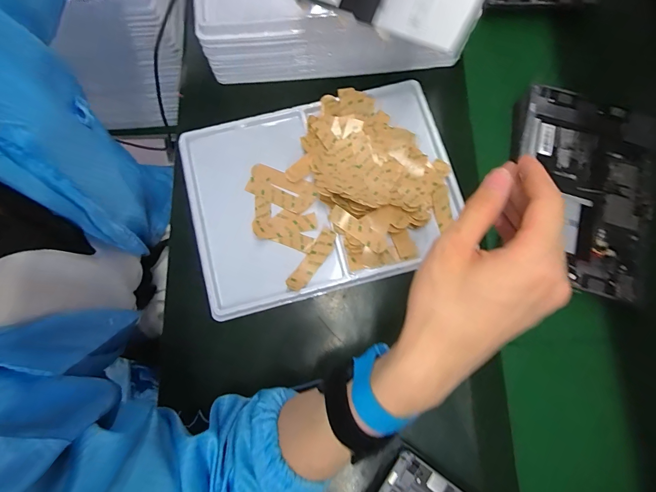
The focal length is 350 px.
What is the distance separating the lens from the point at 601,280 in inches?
16.34

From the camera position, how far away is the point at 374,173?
0.437 metres

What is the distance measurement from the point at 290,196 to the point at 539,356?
1.162 feet

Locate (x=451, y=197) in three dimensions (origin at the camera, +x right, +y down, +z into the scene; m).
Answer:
(0.152, -0.060, 0.437)

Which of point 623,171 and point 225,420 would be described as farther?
point 623,171

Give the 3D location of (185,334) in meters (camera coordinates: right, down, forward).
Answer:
(-0.177, 0.109, 0.439)

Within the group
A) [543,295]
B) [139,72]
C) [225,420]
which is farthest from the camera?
[139,72]

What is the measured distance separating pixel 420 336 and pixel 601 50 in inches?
21.81

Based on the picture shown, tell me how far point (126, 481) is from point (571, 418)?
1.484 feet

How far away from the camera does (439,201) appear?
1.413 feet

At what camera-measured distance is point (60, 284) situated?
0.252m

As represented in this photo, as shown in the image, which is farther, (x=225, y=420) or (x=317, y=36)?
(x=317, y=36)

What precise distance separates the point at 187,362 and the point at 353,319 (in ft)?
0.666

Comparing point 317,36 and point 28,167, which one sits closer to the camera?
point 28,167

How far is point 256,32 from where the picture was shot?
0.409 metres

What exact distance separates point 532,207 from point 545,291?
0.165 feet

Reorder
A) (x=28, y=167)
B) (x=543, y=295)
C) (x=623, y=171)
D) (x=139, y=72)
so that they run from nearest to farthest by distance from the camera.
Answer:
(x=543, y=295), (x=28, y=167), (x=623, y=171), (x=139, y=72)

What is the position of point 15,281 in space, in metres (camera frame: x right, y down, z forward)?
(-0.191, 0.021, 0.217)

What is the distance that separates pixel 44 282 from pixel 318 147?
30.9 centimetres

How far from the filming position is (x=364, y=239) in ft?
1.379

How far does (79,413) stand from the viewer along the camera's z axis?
0.234 meters

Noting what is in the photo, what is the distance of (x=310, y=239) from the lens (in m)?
0.436

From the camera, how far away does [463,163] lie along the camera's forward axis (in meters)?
0.473
